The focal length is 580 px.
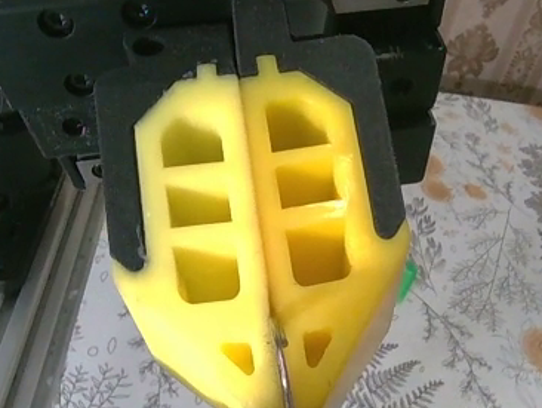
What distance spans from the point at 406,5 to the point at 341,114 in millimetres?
46

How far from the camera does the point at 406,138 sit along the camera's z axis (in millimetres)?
152

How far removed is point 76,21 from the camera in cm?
11.6

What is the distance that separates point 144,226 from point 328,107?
0.04m

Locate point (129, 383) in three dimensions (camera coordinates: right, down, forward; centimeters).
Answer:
(-8.1, 10.3, 33.3)

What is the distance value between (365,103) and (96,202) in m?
0.37

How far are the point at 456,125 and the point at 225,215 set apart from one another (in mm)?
555

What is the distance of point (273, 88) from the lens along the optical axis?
106 mm

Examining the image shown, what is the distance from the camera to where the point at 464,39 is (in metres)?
0.71

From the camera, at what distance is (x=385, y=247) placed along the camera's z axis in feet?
0.32

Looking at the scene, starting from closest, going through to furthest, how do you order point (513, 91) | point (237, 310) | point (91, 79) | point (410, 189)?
point (237, 310) < point (91, 79) < point (410, 189) < point (513, 91)

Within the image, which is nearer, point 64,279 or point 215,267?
point 215,267

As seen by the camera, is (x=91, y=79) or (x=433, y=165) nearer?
(x=91, y=79)

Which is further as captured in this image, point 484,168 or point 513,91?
point 513,91

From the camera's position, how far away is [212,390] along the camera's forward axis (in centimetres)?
9.6

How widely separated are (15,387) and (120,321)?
69 millimetres

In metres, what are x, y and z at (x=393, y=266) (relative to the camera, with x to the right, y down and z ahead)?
(0.021, 0.011, 0.098)

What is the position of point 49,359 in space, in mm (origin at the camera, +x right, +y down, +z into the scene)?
(-129, 91, 340)

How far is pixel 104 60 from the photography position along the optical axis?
12.4cm

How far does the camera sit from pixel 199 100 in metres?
0.10

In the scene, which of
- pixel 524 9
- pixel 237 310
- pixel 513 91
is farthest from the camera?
pixel 513 91

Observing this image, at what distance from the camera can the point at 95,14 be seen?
11.6 centimetres
